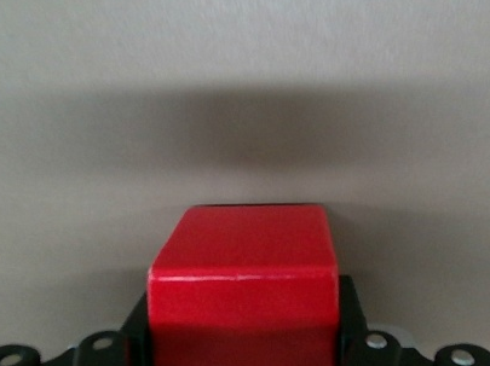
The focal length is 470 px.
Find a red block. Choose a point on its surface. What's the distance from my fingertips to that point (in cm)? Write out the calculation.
Where the fingertips would meet: pixel (251, 300), depth ≈ 16.4 cm
Red block: pixel (243, 280), depth ≈ 11.9 cm
Forward = object depth − fingertip depth = 11.9 − 16.4 = -4.5 cm
Right of the fingertips ≈ 0.1 cm
Down from the fingertips ≈ -2.2 cm
Total distance = √(forward² + right² + down²) = √((-4.5)² + 0.1² + (-2.2)²) = 5.0 cm
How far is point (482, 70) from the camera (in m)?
0.155
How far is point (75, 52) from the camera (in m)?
0.154
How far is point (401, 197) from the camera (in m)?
0.163
